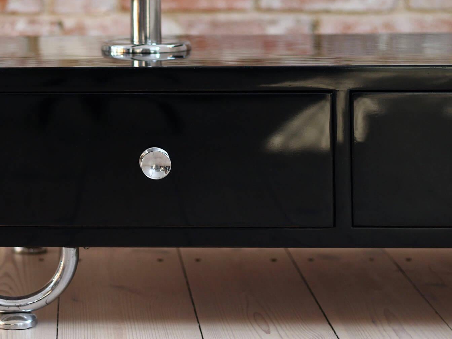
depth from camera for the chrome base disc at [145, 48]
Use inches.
48.0 in.

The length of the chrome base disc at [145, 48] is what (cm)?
10.0 cm.

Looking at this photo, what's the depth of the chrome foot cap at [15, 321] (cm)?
119.8 cm.

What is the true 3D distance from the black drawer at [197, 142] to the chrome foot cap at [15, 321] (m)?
0.297 m.

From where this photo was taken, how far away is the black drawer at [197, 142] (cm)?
110.7 cm.

